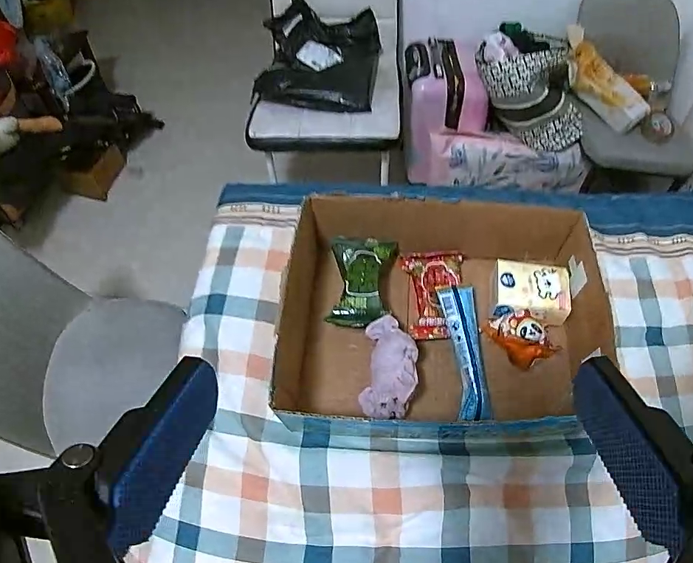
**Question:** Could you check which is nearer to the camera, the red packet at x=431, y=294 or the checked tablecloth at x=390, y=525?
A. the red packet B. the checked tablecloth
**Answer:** B

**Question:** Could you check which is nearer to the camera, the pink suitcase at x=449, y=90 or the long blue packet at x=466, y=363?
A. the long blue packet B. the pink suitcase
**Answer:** A

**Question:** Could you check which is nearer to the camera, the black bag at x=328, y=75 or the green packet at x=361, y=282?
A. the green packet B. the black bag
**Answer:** A

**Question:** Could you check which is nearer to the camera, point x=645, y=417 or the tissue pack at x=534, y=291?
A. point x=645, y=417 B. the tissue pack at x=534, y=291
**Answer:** A

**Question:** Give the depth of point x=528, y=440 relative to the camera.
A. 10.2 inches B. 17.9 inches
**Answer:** B

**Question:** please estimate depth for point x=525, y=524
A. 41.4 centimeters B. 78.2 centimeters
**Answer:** A

